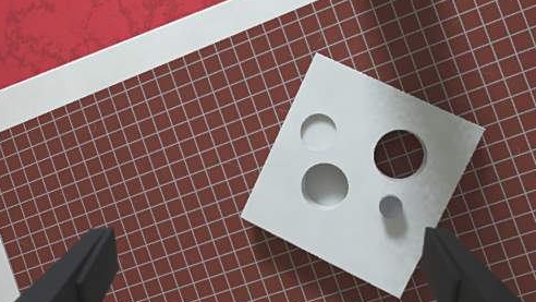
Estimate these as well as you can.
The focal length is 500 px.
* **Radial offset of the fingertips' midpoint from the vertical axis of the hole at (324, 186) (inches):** 0.5 inches
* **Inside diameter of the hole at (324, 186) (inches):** 1.4 inches
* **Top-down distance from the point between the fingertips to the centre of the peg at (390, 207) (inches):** 1.8 inches
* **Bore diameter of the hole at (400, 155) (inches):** 1.5 inches
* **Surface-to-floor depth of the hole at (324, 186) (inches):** 0.9 inches
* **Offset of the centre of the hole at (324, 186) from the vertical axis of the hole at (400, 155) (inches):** 2.4 inches
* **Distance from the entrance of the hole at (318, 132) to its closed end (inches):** 0.2 inches
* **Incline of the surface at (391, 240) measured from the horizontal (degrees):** 0 degrees
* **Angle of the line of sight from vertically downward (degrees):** 12 degrees
